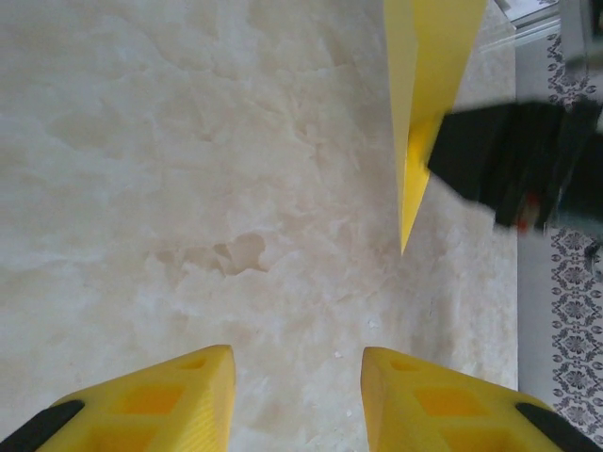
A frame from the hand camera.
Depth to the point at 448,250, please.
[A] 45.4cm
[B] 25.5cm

[A] 45.4cm

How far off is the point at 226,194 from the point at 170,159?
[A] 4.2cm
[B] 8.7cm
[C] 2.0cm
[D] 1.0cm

[A] 4.2cm

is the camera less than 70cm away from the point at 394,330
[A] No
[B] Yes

[B] Yes

